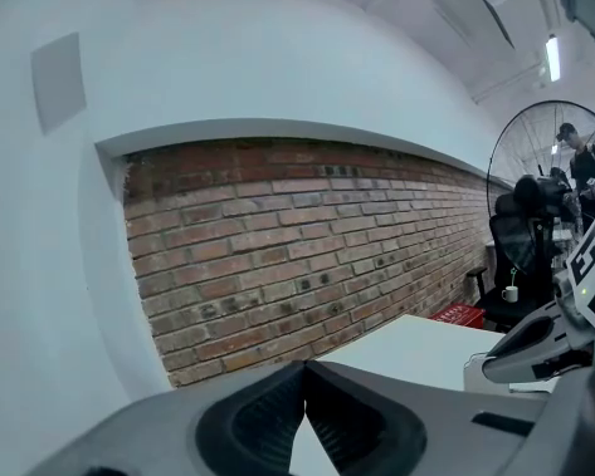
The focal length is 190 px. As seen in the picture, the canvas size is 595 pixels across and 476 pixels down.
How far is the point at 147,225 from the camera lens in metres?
0.492

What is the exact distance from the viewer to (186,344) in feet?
1.513

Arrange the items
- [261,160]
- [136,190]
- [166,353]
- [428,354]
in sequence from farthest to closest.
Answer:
[261,160] > [136,190] > [166,353] > [428,354]

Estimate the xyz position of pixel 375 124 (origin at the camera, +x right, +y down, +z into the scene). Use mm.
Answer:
(315, -479, 717)

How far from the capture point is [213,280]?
0.531m

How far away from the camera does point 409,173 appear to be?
984mm

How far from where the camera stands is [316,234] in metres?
0.688

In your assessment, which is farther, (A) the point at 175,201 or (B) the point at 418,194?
(B) the point at 418,194

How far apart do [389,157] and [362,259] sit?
597mm

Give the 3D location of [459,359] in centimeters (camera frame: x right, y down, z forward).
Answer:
(30.7, 21.7, 24.0)

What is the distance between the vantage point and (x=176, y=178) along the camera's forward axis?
1.800 ft

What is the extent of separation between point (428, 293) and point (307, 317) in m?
0.739

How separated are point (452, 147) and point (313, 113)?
1.078m

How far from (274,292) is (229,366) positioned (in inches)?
11.06

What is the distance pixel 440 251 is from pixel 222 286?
119.4cm

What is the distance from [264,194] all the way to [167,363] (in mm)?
625

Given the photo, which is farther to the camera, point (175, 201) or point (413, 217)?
point (413, 217)

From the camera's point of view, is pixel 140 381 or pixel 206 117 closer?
pixel 140 381

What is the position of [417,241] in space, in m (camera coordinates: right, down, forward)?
(0.629, 0.004, 0.906)

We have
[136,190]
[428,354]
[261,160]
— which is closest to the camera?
[428,354]

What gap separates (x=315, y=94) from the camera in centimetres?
62.0

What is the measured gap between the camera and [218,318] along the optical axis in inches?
20.21

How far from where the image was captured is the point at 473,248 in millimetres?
1220
